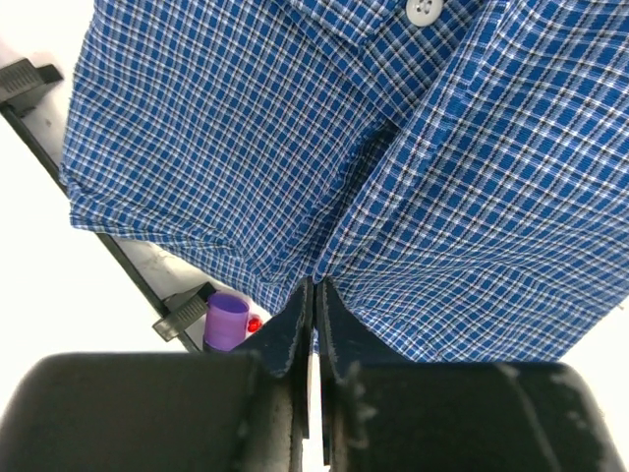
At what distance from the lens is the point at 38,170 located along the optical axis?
0.656 ft

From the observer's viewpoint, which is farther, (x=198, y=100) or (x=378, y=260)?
(x=198, y=100)

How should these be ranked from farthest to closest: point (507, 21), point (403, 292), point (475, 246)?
point (403, 292) → point (475, 246) → point (507, 21)

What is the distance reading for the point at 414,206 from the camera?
0.15m

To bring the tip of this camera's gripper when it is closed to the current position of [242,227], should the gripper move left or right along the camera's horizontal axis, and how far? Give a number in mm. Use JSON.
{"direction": "left", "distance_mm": 41}

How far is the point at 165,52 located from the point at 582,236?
0.673ft

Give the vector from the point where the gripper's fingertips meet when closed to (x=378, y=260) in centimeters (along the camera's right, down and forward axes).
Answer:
(2.6, -0.9, 1.4)

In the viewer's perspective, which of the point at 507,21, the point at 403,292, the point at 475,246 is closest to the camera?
the point at 507,21

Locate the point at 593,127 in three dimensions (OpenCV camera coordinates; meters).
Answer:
(0.095, -0.038, 0.132)

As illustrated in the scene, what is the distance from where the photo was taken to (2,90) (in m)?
0.18

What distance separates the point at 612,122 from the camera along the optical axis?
13.1cm

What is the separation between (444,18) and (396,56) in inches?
0.83

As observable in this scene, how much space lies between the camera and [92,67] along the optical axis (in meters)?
0.19

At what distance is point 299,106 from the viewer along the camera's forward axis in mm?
179

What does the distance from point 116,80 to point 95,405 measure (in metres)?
0.21

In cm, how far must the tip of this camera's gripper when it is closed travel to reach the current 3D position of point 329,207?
5.0

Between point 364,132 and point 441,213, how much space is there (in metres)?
0.05

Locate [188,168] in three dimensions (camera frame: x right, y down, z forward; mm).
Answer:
(-72, -37, 208)

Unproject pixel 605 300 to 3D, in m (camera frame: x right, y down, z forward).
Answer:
(0.131, 0.029, 0.175)

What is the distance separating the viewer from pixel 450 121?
13.8cm

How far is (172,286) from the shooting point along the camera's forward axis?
249 millimetres

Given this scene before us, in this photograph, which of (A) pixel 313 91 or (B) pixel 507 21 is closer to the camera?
(B) pixel 507 21

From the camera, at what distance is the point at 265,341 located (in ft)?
0.28

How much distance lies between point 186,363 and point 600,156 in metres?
0.16

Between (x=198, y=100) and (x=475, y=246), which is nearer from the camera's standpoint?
(x=475, y=246)

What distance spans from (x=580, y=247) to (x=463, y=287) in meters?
0.05

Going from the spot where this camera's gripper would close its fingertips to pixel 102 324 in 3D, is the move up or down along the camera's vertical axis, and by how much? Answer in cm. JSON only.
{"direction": "down", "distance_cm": 3.1}
